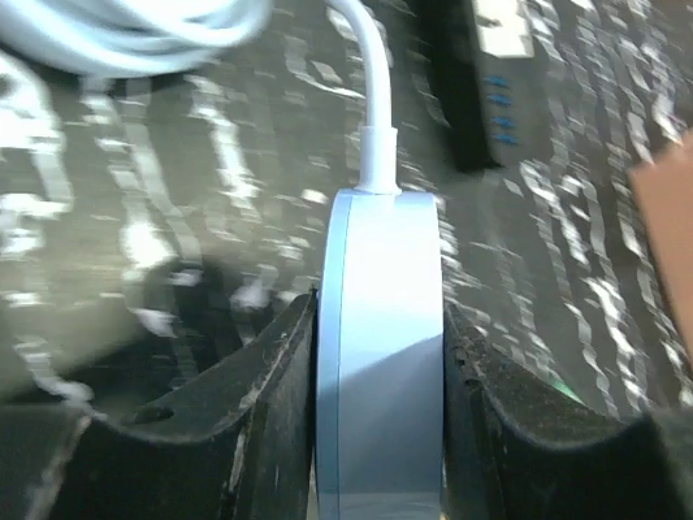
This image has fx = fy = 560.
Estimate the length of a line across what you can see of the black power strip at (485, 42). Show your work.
Real size ~ 6.2 cm
Edges: (424, 51), (532, 36)
Size in pixels = sqrt((532 - 424)**2 + (51 - 36)**2) = 109 px
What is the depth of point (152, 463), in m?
0.046
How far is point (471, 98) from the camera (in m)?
0.303
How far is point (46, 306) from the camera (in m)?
0.197
